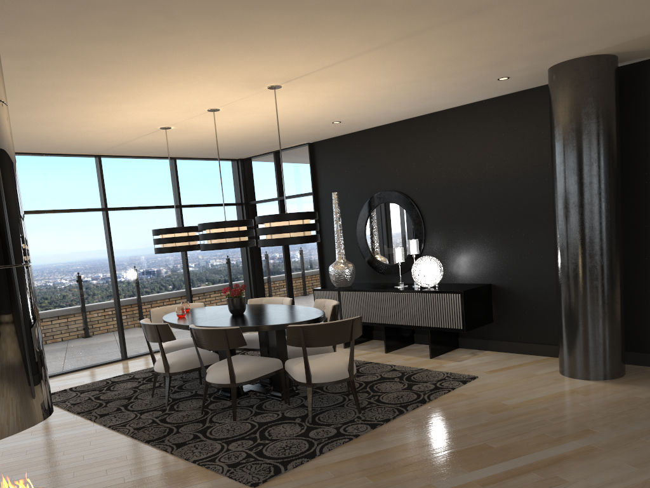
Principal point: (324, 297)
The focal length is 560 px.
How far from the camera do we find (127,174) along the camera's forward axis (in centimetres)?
762

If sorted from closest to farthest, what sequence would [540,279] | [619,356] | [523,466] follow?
[523,466] → [619,356] → [540,279]

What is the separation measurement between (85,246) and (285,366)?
3.87 metres

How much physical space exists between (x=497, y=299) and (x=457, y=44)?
118 inches

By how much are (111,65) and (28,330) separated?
2427 mm

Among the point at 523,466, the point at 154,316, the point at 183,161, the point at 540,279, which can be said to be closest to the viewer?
the point at 523,466

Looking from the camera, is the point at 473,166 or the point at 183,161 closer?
the point at 473,166

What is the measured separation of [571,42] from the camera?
4189mm

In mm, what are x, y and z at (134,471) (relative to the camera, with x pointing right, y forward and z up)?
(-1304, 3830, -1184)

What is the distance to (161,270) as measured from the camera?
8.00 metres

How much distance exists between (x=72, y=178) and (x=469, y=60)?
16.8ft

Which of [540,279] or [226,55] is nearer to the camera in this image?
[226,55]

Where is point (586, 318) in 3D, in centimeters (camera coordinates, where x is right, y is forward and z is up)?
(228, 488, -18)

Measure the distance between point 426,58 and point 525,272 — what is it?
8.66 ft

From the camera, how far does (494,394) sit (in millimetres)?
4793

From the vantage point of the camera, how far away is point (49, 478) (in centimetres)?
384

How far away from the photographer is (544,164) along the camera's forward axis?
5615mm

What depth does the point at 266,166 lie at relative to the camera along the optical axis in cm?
853

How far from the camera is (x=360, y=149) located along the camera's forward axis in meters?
7.22

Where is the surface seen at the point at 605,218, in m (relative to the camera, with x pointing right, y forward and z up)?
(2.38, 4.74, 0.67)

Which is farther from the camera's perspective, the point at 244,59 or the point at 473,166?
the point at 473,166

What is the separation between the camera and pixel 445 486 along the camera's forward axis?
3.22 metres

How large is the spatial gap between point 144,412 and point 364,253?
3.55 meters
